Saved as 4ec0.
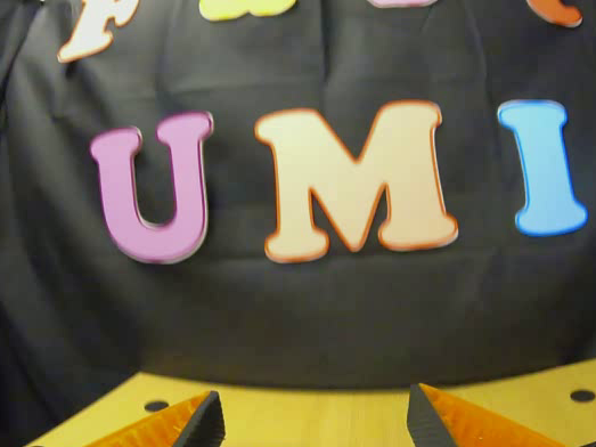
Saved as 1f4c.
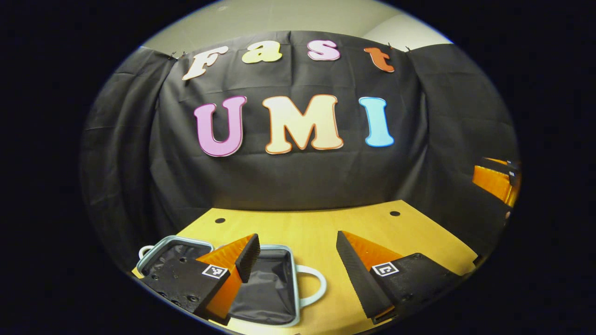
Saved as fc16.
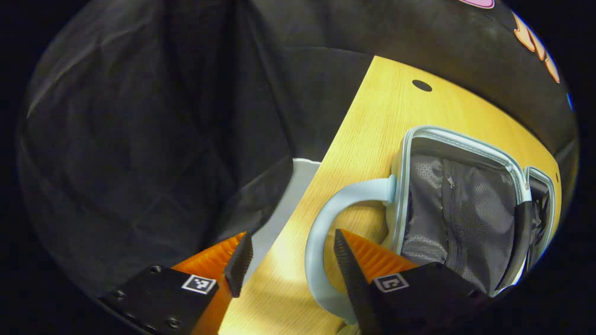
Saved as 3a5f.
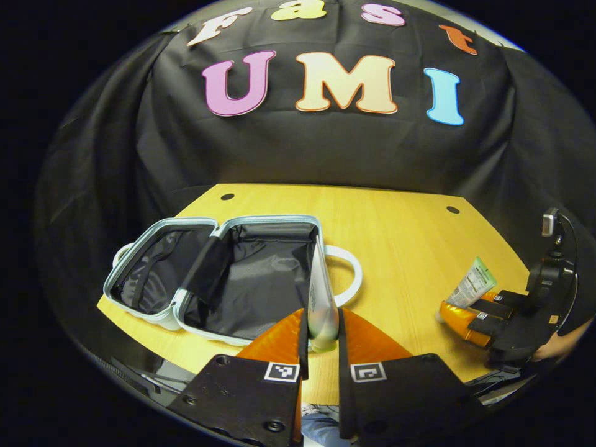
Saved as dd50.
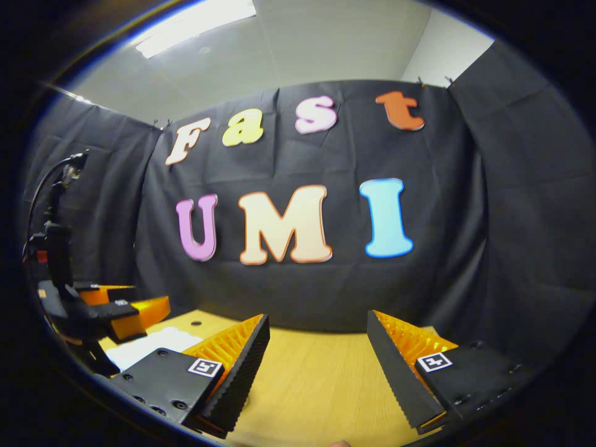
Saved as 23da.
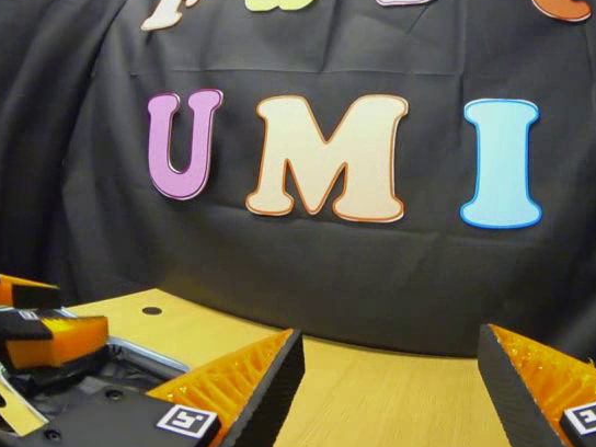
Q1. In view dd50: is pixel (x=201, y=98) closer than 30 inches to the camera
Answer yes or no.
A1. no

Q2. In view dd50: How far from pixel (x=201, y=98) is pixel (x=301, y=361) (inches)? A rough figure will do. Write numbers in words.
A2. ninety-four inches

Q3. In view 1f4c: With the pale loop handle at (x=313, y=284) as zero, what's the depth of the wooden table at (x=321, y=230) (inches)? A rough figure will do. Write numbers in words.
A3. ten inches

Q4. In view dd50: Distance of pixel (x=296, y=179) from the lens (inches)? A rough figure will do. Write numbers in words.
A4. thirty inches

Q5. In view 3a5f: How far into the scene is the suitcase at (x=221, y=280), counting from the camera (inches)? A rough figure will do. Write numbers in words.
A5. fourteen inches

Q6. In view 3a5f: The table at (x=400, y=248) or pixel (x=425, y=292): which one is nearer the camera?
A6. pixel (x=425, y=292)

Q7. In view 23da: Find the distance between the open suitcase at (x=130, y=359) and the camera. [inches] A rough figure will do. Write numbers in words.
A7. twenty-two inches

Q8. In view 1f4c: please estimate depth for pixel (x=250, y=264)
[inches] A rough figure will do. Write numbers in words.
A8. four inches

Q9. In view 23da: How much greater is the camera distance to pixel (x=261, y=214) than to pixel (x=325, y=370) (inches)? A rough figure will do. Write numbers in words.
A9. seven inches

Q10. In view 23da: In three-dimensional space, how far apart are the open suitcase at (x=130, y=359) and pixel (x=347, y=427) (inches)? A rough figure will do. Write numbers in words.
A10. sixteen inches

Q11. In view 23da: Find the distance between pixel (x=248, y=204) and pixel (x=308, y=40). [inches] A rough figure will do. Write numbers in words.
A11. nineteen inches

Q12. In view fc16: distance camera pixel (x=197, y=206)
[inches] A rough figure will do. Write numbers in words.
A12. twenty inches

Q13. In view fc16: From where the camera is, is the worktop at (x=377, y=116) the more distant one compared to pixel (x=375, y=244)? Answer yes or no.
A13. yes

